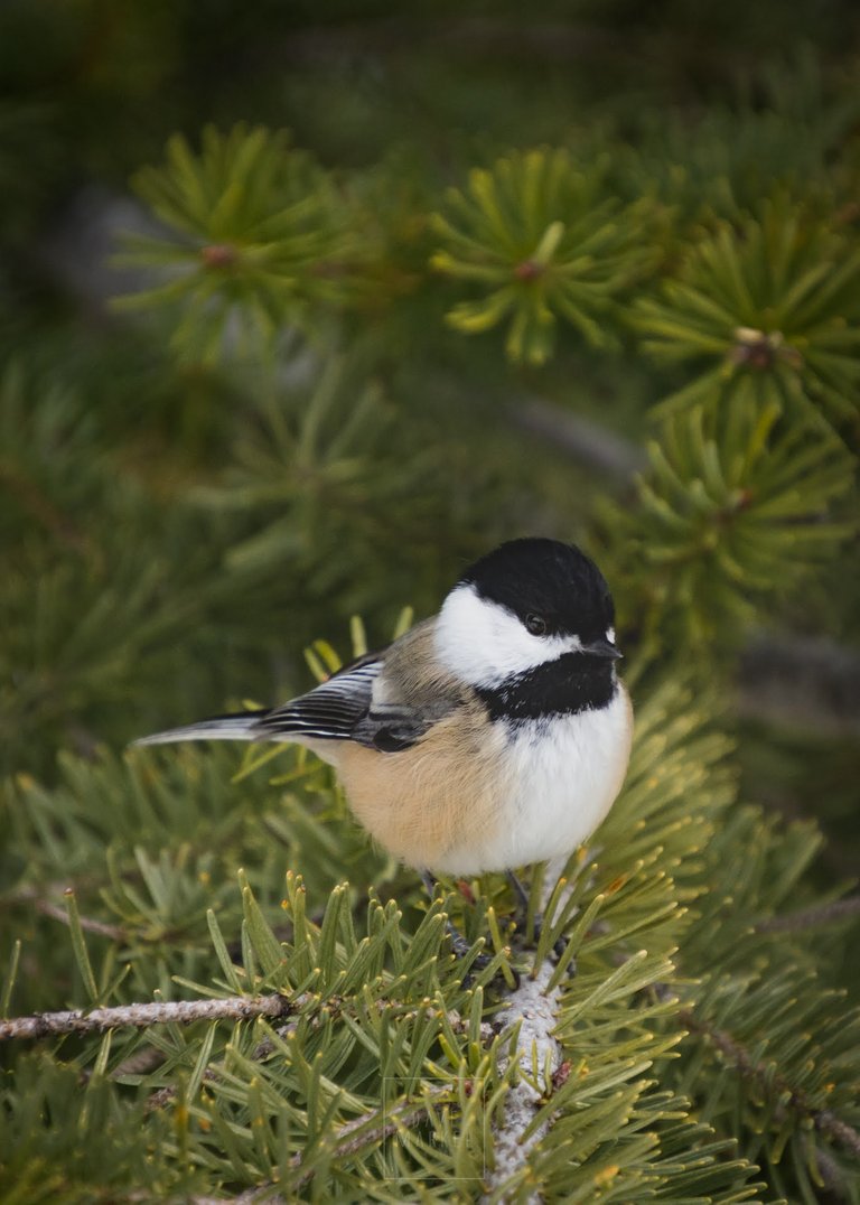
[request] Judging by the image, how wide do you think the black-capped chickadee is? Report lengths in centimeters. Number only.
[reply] 6
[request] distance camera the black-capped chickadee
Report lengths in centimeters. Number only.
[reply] 34
